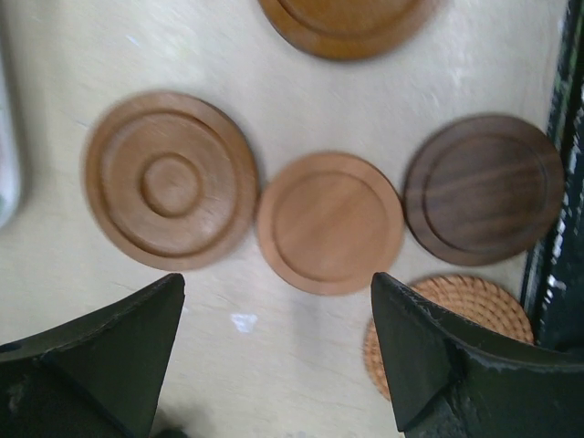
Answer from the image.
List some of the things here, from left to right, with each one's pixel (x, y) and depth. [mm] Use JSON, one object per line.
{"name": "white plastic tray", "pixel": [10, 172], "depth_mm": 229}
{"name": "brown wooden coaster", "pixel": [171, 179], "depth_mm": 218}
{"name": "brown wooden coaster", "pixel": [328, 222], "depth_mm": 215}
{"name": "brown wooden coaster", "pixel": [331, 29], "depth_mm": 187}
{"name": "brown wooden coaster", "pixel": [482, 191], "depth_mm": 204}
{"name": "woven wicker coaster", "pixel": [485, 304], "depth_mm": 221}

